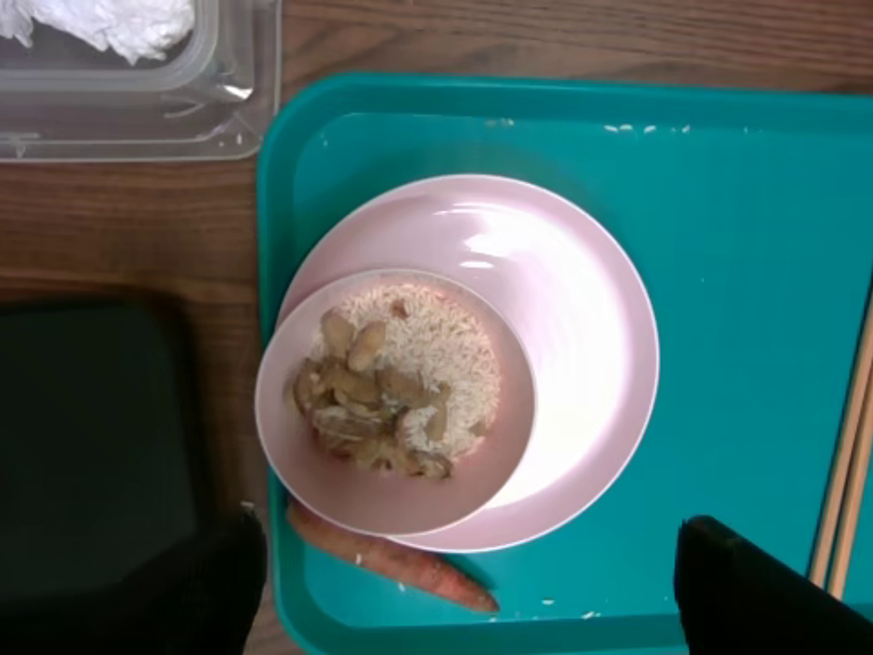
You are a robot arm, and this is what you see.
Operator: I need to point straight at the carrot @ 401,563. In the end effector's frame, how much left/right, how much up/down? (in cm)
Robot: The sideways and vertical offset from the gripper's axis to the carrot @ 401,563 is 3.6 cm to the left and 16.3 cm down.
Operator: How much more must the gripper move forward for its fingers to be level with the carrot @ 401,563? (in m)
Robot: The gripper's remaining advance to be level with the carrot @ 401,563 is 0.143 m.
